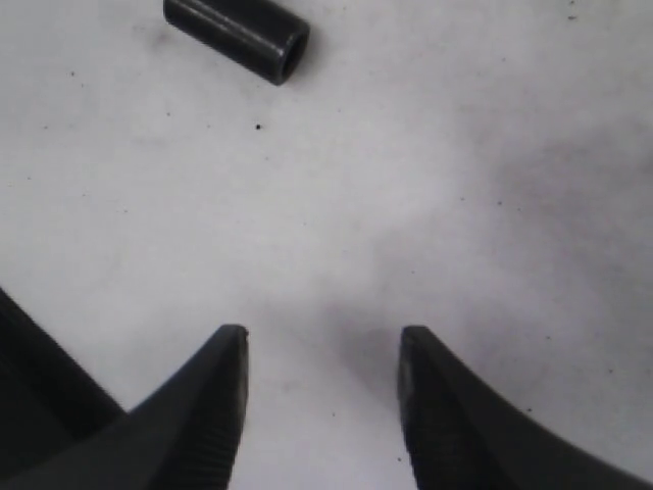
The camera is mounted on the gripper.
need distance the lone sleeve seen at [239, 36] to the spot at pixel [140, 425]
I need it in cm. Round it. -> About 9 cm, straight-line.
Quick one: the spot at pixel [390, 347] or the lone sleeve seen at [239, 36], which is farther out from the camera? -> The spot at pixel [390, 347] is deeper.
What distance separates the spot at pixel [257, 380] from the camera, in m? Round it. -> Close to 0.18 m.
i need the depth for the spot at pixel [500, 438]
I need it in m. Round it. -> The camera is 0.07 m from the spot at pixel [500, 438].
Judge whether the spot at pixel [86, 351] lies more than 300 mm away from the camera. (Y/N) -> N
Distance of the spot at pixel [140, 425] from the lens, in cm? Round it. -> Estimated at 7 cm.
